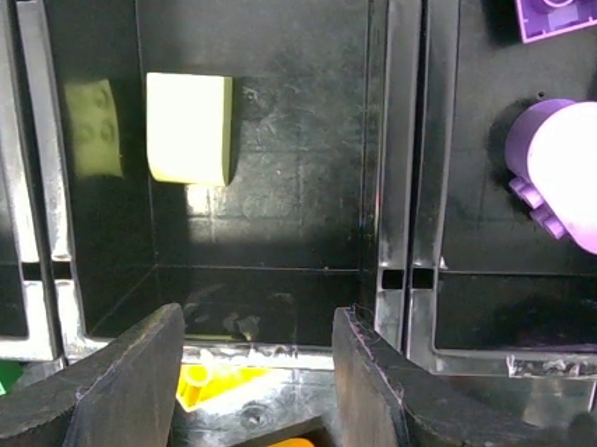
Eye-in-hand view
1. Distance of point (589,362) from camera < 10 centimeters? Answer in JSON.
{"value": false}
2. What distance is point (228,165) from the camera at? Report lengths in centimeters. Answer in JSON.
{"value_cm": 24.2}
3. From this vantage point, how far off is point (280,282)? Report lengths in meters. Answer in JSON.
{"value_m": 0.245}
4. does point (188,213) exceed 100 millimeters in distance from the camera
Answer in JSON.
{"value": true}
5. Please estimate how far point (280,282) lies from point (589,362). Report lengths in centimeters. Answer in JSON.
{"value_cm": 12.3}
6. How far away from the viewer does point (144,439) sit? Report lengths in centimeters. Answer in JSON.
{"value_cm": 10.9}
